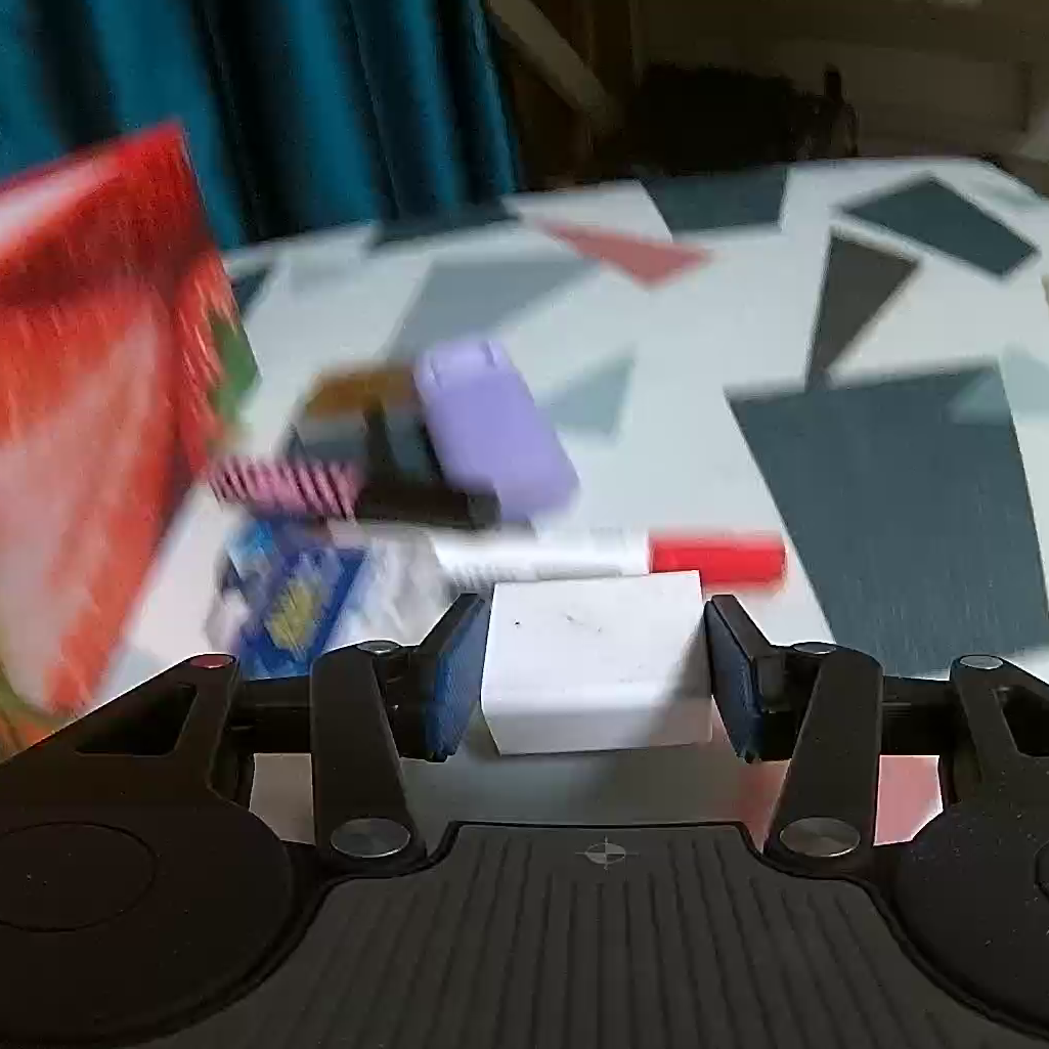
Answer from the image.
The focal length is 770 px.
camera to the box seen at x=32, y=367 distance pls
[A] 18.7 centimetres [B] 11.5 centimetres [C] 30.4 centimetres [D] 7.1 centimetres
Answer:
[A]
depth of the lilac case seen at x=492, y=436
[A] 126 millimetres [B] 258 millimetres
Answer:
[B]
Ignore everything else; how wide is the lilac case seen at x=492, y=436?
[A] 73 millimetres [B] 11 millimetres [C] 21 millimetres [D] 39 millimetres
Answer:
[D]
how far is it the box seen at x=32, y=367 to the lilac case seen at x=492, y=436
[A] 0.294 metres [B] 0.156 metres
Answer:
[B]
